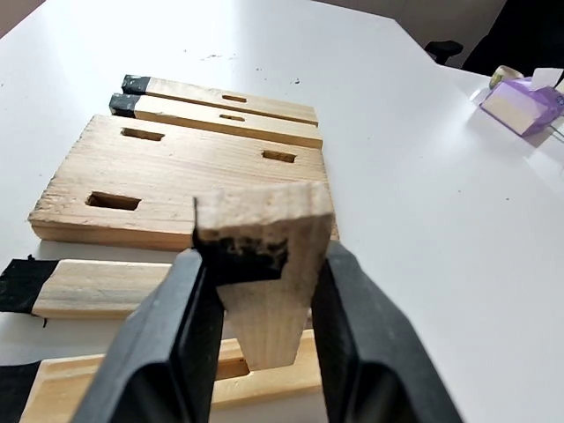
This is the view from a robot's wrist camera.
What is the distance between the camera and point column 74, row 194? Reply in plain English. 7.7 inches or so.
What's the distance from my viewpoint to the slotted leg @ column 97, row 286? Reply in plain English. Depth: 6.5 inches.
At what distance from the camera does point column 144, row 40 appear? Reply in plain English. Close to 16.1 inches.
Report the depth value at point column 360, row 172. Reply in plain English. About 12.8 inches.
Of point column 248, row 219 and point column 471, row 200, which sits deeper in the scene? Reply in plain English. I think point column 471, row 200.
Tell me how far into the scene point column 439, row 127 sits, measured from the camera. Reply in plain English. Roughly 17.2 inches.
